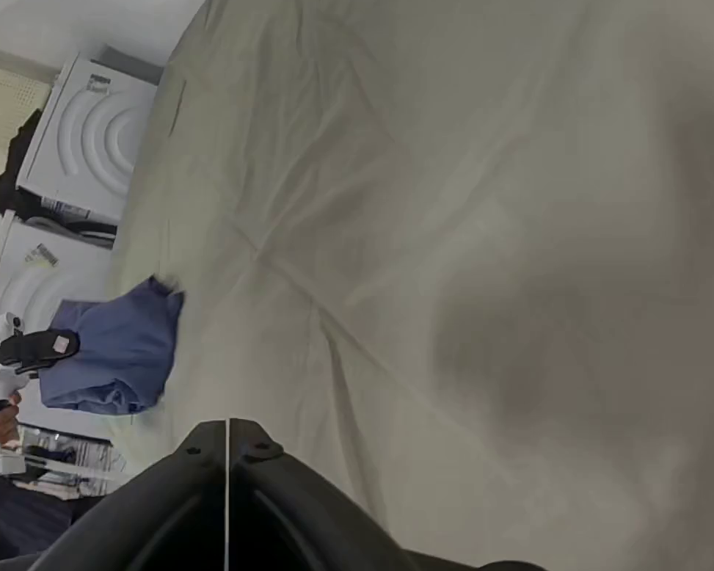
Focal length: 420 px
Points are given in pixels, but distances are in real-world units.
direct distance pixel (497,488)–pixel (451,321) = 69 millimetres
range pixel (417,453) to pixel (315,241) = 146 millimetres
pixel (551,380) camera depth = 137 millimetres
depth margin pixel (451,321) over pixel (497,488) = 36 millimetres
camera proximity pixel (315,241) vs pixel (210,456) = Pixel (210,456)
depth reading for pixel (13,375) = 411 millimetres
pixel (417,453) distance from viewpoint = 169 millimetres
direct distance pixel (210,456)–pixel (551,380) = 113 millimetres
